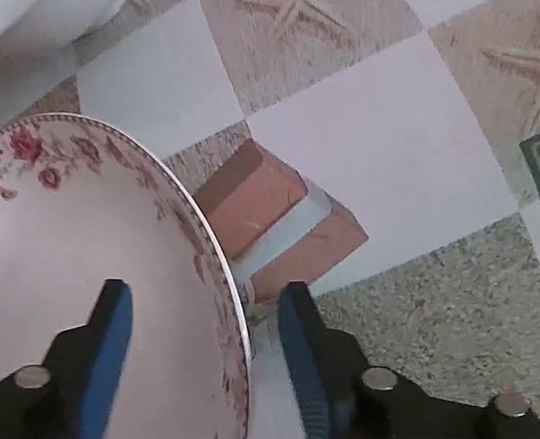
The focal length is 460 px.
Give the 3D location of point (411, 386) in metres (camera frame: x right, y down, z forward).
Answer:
(0.028, 0.033, 0.082)

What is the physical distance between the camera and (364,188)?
0.131 metres

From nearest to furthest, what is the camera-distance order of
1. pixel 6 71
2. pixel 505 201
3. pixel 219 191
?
1. pixel 505 201
2. pixel 219 191
3. pixel 6 71

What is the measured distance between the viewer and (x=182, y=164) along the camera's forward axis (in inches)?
6.04

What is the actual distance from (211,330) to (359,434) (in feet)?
0.219

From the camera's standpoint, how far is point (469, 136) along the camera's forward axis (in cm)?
12.1

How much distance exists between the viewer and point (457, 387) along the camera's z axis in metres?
0.113

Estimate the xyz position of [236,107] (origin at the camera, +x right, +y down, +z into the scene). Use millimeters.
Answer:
(-11, -37, 149)

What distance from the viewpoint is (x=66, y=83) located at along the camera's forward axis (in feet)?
0.596

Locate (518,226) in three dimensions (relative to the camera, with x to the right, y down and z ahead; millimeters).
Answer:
(69, 4, 113)

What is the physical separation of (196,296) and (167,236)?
21mm

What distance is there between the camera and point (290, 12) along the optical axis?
14.5cm

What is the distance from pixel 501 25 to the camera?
119 mm

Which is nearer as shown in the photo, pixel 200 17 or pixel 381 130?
pixel 381 130

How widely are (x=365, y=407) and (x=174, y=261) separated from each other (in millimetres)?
80

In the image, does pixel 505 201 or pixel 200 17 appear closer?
pixel 505 201

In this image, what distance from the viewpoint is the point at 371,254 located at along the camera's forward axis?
0.419 feet

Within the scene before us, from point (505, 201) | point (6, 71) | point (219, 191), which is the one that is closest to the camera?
point (505, 201)

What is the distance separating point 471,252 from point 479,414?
5.2cm

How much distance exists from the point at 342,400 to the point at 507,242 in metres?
0.068

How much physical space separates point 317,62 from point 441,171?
53 mm

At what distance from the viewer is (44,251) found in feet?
0.541

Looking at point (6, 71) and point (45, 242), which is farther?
point (6, 71)
